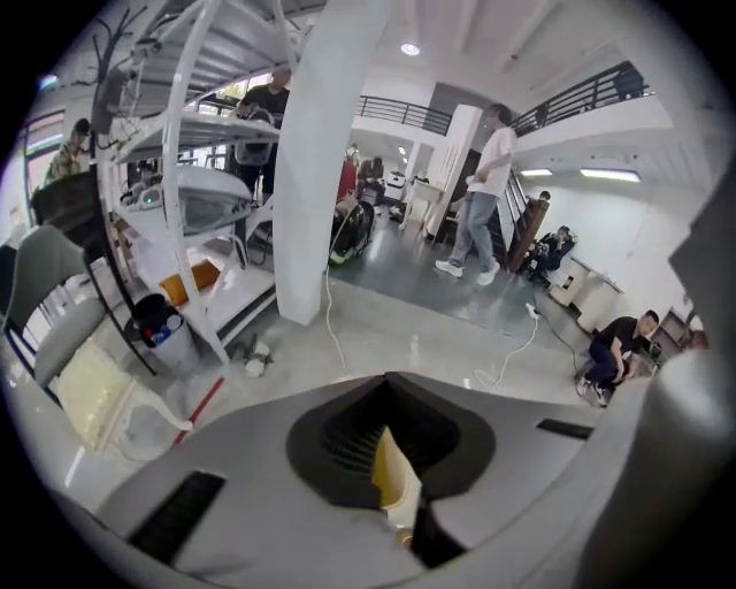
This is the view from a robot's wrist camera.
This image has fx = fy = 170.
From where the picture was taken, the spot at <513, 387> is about 37 inches away.
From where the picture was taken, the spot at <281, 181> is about 23 inches away.
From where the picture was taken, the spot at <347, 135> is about 25 inches away.
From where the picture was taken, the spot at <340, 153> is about 26 inches away.
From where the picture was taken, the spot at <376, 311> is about 40 inches away.
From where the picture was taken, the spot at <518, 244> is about 88 inches away.
